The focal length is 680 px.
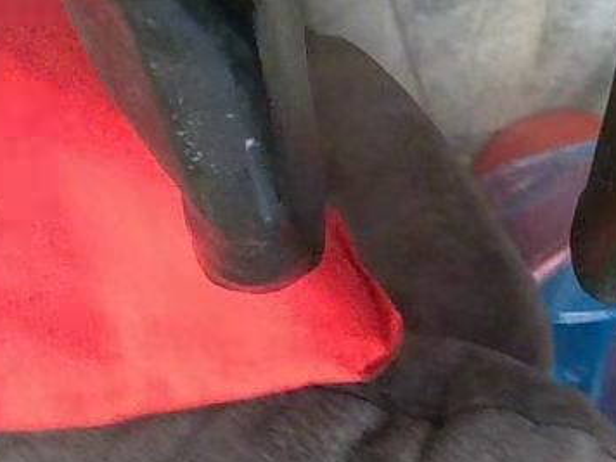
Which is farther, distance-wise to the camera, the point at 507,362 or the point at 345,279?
the point at 507,362

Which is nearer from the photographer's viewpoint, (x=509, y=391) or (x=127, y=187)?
(x=127, y=187)

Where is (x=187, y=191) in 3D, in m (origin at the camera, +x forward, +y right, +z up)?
(0.072, -0.012, 0.004)

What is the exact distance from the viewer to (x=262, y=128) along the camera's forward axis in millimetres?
63

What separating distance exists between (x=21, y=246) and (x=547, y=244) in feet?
1.25

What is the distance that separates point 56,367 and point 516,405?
10.7 centimetres

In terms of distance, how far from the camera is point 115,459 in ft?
0.53

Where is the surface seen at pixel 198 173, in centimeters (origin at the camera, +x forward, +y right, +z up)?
(6.7, -1.0, 0.5)

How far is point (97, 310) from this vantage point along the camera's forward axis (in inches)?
5.76

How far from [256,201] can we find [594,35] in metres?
0.64

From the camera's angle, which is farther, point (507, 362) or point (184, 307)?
point (507, 362)

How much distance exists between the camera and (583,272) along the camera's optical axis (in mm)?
99

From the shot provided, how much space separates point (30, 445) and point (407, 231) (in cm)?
17.4

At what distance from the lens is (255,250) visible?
0.272ft

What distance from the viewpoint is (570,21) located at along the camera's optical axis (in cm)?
61.7

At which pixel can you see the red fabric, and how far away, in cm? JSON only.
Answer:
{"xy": [47, 241], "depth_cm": 14.2}

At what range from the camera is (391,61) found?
0.64 m

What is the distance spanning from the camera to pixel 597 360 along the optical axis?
0.59m
